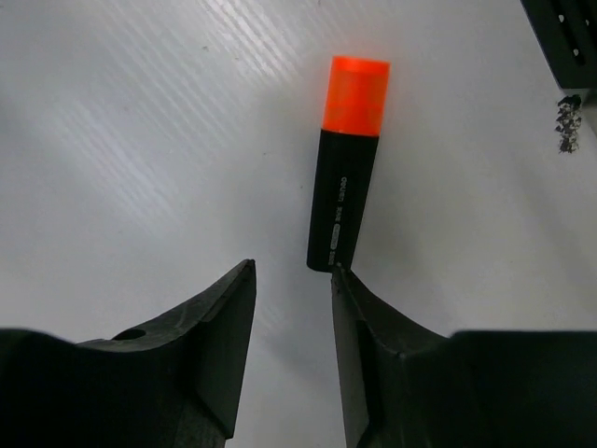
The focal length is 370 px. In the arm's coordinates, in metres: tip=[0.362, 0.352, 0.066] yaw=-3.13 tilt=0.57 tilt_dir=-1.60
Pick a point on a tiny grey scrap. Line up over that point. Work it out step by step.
Tiny grey scrap: at (566, 122)
Where the gripper would land: (294, 230)
Error right in the picture ≈ 0.136 m
Error up in the picture ≈ 0.055 m
Picture right, in the arm's axes = (cos(yaw), sin(yaw)) = (cos(-3.13), sin(-3.13)) = (-1.000, -0.012)
Picture up, in the arm's axes = (-sin(yaw), cos(yaw)) = (0.012, -1.000)
Move = error right × picture right + error up × picture up = 0.136 × (-1.000, -0.012) + 0.055 × (0.012, -1.000) = (-0.135, -0.057) m
Target = tip + move = (0.362, 0.352) + (-0.135, -0.057) = (0.227, 0.295) m
Distance to move = √((-0.135)² + (-0.057)²) = 0.147 m
Lined up already (within 0.02 m)? 0.147 ≥ 0.02, so no
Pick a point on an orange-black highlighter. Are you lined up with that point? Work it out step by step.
Orange-black highlighter: at (345, 168)
Where the gripper would land: (294, 230)
Error right in the picture ≈ 0.024 m
Error up in the picture ≈ 0.035 m
Picture right, in the arm's axes = (cos(yaw), sin(yaw)) = (cos(-3.13), sin(-3.13)) = (-1.000, -0.012)
Picture up, in the arm's axes = (-sin(yaw), cos(yaw)) = (0.012, -1.000)
Move = error right × picture right + error up × picture up = 0.024 × (-1.000, -0.012) + 0.035 × (0.012, -1.000) = (-0.024, -0.035) m
Target = tip + move = (0.362, 0.352) + (-0.024, -0.035) = (0.338, 0.317) m
Distance to move = √((-0.024)² + (-0.035)²) = 0.042 m
Lined up (within 0.02 m)? 0.042 ≥ 0.02, so no
